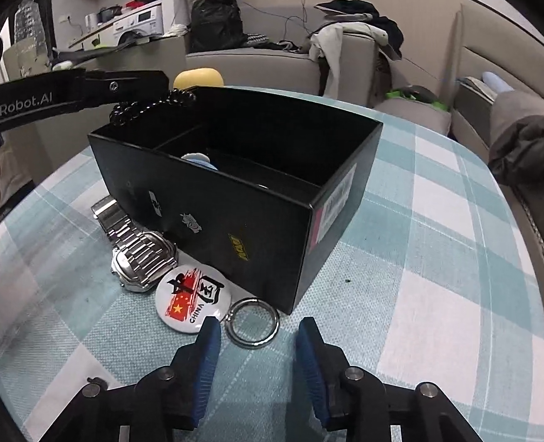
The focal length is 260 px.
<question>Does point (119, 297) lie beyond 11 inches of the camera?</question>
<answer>No</answer>
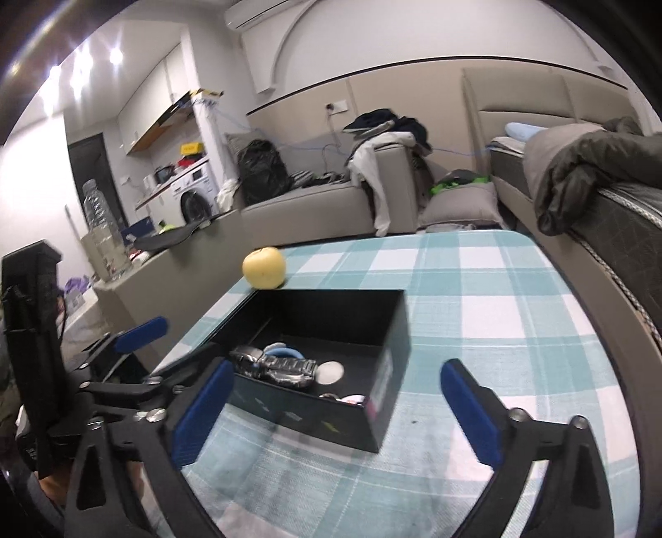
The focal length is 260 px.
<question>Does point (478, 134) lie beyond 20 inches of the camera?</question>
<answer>Yes</answer>
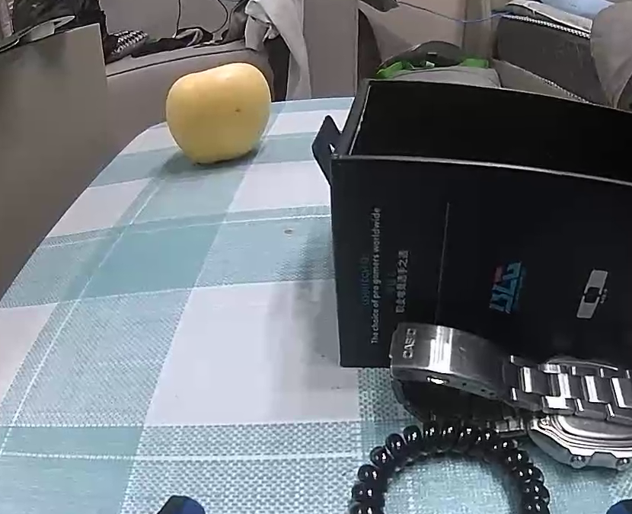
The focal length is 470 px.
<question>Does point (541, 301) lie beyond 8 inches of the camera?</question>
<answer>No</answer>
